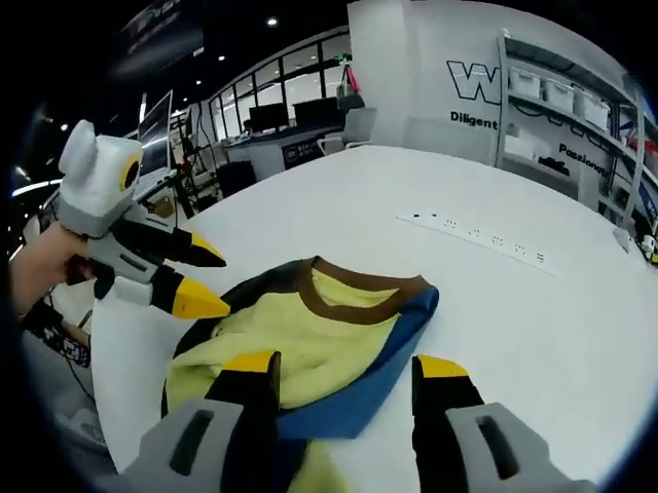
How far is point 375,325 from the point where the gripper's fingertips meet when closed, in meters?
0.056

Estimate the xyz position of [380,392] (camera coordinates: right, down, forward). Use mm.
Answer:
(27, 93, 126)

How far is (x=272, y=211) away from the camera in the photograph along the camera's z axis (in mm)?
414

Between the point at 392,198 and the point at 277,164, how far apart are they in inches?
73.01

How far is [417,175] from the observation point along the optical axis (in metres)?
0.528

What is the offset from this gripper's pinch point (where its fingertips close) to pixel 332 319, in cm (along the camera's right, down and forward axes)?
(-2.0, 0.4, 6.9)

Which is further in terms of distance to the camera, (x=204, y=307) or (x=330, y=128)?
(x=330, y=128)

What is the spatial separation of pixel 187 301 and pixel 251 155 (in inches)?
93.87

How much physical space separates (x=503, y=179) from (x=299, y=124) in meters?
3.337

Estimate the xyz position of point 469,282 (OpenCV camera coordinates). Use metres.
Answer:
(0.148, 0.030, 0.220)

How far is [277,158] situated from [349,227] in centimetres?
189.6

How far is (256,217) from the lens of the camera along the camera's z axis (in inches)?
15.83

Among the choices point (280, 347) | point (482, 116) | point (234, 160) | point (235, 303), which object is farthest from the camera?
point (234, 160)

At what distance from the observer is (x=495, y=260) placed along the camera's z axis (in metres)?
0.244

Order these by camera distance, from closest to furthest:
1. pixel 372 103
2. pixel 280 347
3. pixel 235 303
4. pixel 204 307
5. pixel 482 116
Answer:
pixel 204 307, pixel 280 347, pixel 235 303, pixel 482 116, pixel 372 103

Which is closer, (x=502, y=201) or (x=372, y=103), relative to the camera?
(x=502, y=201)

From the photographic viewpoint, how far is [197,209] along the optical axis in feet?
8.241

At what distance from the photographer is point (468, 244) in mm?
275

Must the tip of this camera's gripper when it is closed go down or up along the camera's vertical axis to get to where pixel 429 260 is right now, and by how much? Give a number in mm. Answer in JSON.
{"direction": "up", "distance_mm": 51}

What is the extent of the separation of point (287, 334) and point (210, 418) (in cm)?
13.9

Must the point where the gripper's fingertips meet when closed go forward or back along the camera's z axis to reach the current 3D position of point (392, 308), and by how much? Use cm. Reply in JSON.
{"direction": "forward", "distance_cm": 6.3}

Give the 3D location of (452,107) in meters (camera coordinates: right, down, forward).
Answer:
(1.196, -1.617, 1.690)

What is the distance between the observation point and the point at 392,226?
0.329 meters

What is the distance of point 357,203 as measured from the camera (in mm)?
403

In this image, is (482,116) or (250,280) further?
(482,116)

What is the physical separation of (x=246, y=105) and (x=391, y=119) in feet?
12.676

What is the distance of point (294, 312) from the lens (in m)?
0.208
